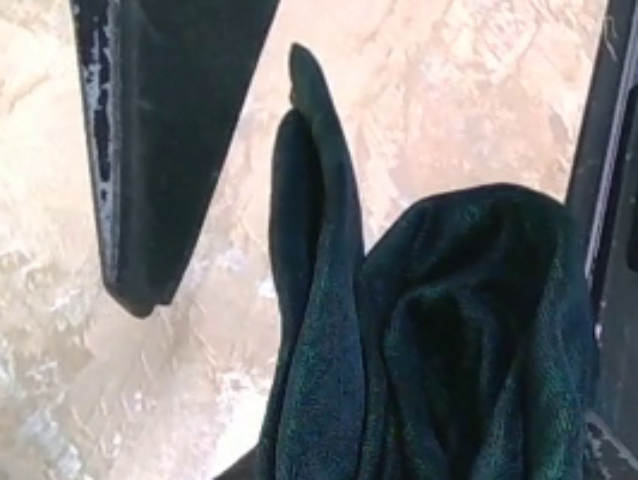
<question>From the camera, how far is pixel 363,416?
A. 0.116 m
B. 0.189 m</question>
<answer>A</answer>
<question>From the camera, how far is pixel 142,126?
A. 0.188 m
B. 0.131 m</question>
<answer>B</answer>
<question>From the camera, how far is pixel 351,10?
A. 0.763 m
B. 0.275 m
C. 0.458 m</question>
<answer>C</answer>
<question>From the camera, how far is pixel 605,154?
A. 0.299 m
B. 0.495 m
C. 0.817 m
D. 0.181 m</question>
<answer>B</answer>
